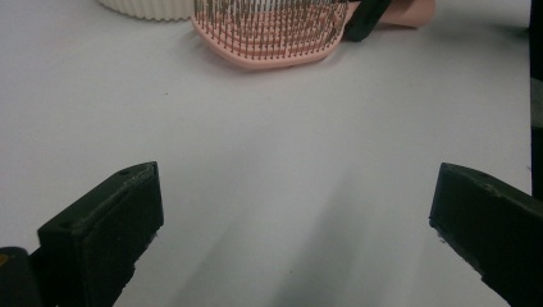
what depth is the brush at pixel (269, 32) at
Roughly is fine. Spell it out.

twenty-two centimetres

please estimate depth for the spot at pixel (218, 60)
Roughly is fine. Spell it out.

twenty-one centimetres

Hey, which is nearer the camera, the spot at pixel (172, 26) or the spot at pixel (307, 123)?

the spot at pixel (307, 123)

